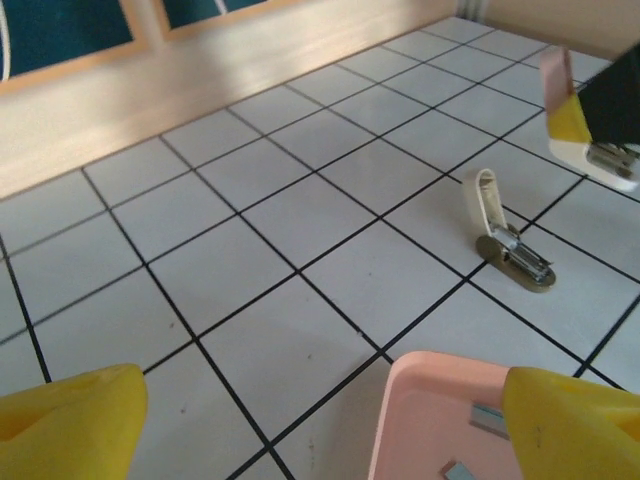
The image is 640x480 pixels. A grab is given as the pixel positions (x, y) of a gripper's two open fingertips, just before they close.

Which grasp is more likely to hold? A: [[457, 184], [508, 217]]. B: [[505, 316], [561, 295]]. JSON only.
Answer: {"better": "A", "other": "misses"}

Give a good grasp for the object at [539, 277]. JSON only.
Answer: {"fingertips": [[457, 215], [509, 199]]}

